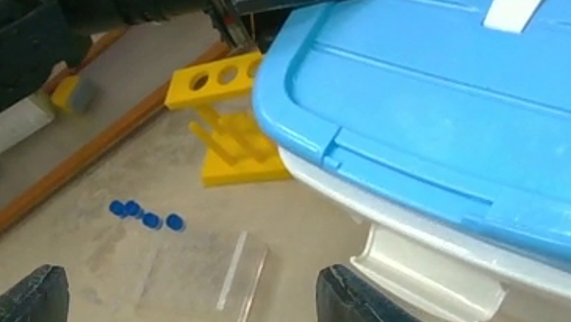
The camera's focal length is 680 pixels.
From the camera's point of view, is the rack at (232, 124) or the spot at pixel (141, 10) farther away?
rack at (232, 124)
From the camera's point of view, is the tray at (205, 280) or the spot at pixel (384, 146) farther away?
tray at (205, 280)
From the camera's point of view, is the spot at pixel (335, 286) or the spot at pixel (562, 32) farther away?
spot at pixel (562, 32)
